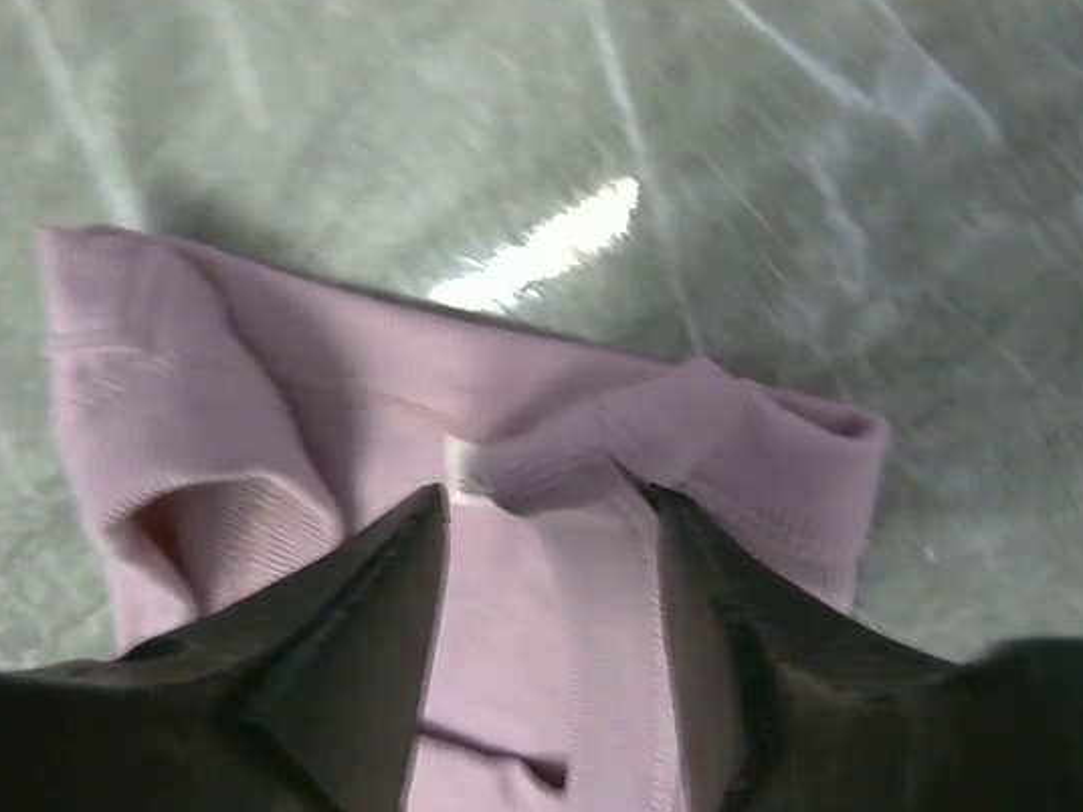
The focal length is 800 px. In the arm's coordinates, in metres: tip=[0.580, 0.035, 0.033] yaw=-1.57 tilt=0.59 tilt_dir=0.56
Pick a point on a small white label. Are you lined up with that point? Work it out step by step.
Small white label: pixel (465, 485)
Where the gripper would land: (553, 499)
Offset right in the image ≈ -0.021 m
Offset up in the image ≈ -0.002 m
Image right, in the arm's axes = (cos(yaw), sin(yaw)) = (cos(-1.57), sin(-1.57)) = (0.001, -1.000)
Image up, in the arm's axes = (-sin(yaw), cos(yaw)) = (1.000, 0.001)
Move = offset right × image right + offset up × image up = -0.021 × (0.001, -1.000) + (-0.002) × (1.000, 0.001) = (-0.002, 0.021) m
New position = tip + move = (0.580, 0.035) + (-0.002, 0.021) = (0.578, 0.056) m
Distance to move = √((-0.002)² + 0.021²) = 0.021 m
Lined up (within 0.02 m)? 0.021 ≥ 0.02, so no
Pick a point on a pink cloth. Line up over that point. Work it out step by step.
Pink cloth: pixel (249, 409)
Where the gripper would land: (553, 499)
Offset right in the image ≈ -0.061 m
Offset up in the image ≈ 0.014 m
Image right, in the arm's axes = (cos(yaw), sin(yaw)) = (cos(-1.57), sin(-1.57)) = (0.001, -1.000)
Image up, in the arm's axes = (-sin(yaw), cos(yaw)) = (1.000, 0.001)
Move = offset right × image right + offset up × image up = -0.061 × (0.001, -1.000) + 0.014 × (1.000, 0.001) = (0.014, 0.061) m
New position = tip + move = (0.580, 0.035) + (0.014, 0.061) = (0.594, 0.096) m
Distance to move = √(0.014² + 0.061²) = 0.063 m
Lined up to begin with (within 0.02 m)? 0.063 ≥ 0.02, so no
